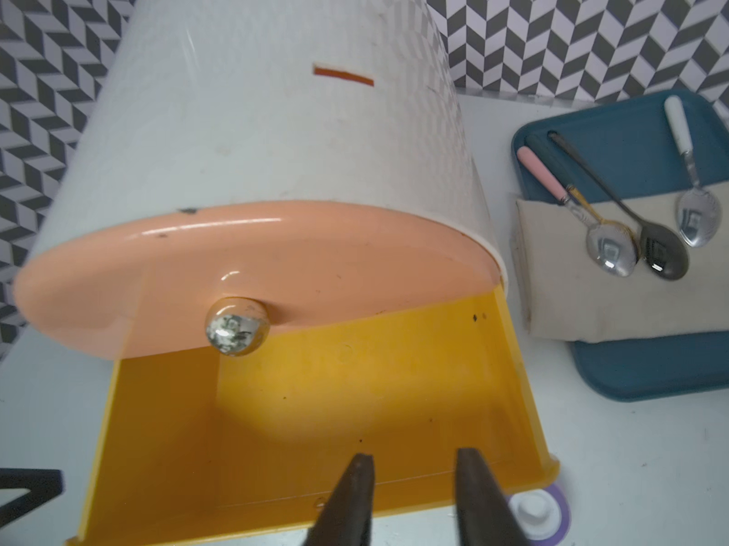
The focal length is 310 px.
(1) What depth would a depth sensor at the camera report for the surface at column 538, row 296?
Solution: 10.8in.
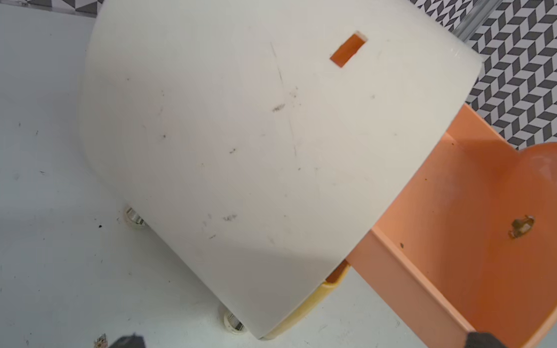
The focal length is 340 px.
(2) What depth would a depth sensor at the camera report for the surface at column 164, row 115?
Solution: 6.7in.
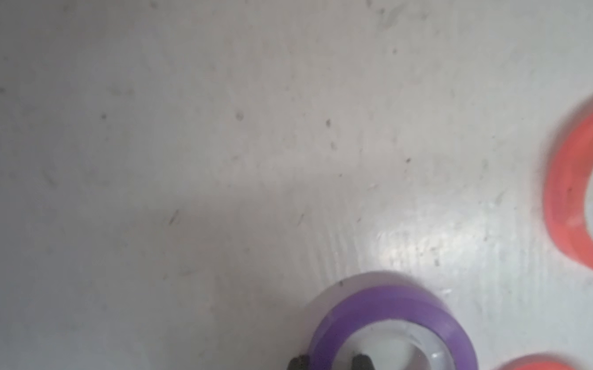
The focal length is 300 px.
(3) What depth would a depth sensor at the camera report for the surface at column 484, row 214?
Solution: 3.5in.
